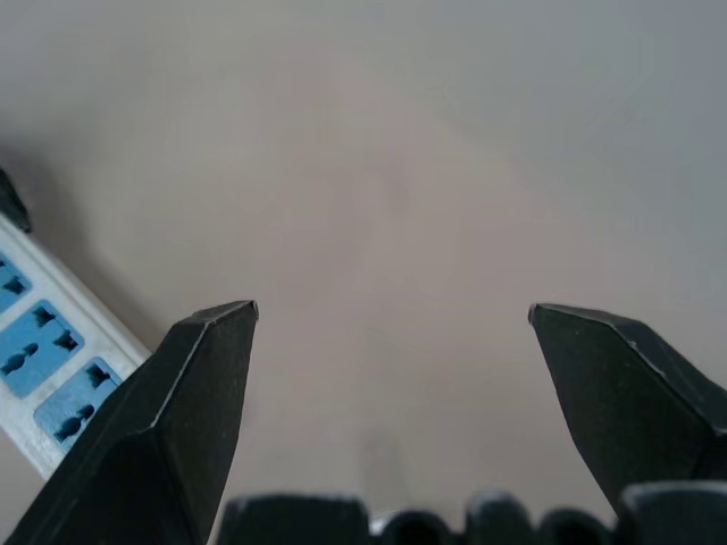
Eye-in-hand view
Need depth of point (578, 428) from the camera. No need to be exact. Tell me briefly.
The image puts point (578, 428) at a depth of 8 cm.
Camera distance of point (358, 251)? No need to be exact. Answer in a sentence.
In this image, the depth of point (358, 251) is roughly 26 cm.
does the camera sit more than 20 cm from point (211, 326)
No
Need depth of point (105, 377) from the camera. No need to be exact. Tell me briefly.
The camera is separated from point (105, 377) by 20 cm.
